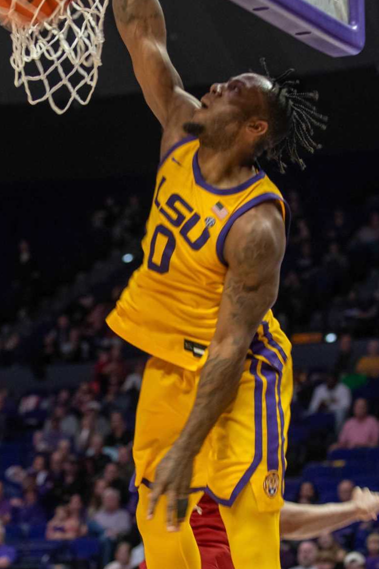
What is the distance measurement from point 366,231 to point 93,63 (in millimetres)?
18265

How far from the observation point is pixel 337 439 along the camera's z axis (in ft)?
58.5

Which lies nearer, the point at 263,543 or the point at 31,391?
the point at 263,543

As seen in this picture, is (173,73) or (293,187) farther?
(293,187)

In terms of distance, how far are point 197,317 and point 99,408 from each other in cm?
1452

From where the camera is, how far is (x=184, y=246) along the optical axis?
535cm

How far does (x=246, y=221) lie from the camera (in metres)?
5.24

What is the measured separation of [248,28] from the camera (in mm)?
24399

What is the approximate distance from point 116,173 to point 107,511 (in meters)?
12.6

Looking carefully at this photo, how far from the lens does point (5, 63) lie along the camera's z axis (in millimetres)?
26506

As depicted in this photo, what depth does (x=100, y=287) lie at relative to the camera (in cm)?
2557

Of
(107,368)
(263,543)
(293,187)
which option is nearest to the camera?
(263,543)

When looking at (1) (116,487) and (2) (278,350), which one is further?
(1) (116,487)

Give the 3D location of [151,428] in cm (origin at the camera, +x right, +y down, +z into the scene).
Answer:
(-13, 50, 545)

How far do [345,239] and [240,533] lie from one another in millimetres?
18881

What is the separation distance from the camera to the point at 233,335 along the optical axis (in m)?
5.08

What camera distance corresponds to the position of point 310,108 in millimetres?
5620

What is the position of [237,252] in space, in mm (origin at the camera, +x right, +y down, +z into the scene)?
(160, -106, 5193)

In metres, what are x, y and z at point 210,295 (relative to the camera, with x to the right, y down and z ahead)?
(0.07, 0.04, 5.37)

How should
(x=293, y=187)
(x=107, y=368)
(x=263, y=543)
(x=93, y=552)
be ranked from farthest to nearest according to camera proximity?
1. (x=293, y=187)
2. (x=107, y=368)
3. (x=93, y=552)
4. (x=263, y=543)

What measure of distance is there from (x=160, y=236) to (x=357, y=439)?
477 inches

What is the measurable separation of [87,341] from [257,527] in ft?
58.7

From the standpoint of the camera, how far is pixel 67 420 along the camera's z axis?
19984 millimetres
